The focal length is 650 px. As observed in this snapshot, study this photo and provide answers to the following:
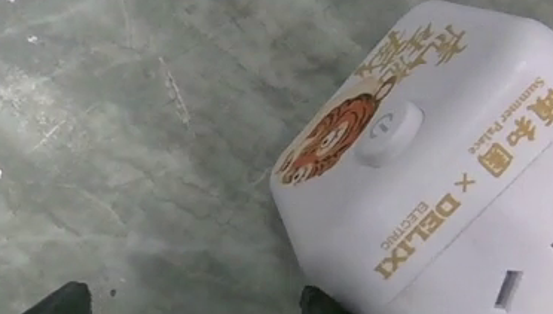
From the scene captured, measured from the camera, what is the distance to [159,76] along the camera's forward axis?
0.160 metres

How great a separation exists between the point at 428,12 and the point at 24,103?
98 millimetres

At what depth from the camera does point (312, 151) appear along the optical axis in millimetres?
142

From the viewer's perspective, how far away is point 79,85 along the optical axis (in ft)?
0.521

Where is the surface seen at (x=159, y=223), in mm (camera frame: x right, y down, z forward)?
(-31, 18, 169)

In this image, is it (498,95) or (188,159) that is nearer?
(498,95)

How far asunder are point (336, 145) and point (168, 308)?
7.5 centimetres

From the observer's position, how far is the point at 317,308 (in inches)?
4.93

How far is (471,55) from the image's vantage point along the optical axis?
0.113 metres

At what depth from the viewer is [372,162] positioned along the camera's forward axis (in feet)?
0.383

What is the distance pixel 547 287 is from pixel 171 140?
93 millimetres

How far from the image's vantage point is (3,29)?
15.4 centimetres

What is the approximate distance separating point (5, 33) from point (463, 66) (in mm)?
107

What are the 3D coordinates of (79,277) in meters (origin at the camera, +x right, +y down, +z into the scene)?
(-0.054, 0.033, 0.171)

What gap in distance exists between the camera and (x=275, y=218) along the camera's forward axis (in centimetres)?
17.0

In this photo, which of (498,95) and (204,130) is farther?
(204,130)

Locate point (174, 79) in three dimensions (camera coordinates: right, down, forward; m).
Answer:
(-0.026, -0.019, 0.160)

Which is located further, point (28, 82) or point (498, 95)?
point (28, 82)

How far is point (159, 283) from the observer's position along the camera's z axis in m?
0.173

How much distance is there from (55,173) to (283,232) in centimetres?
6.2
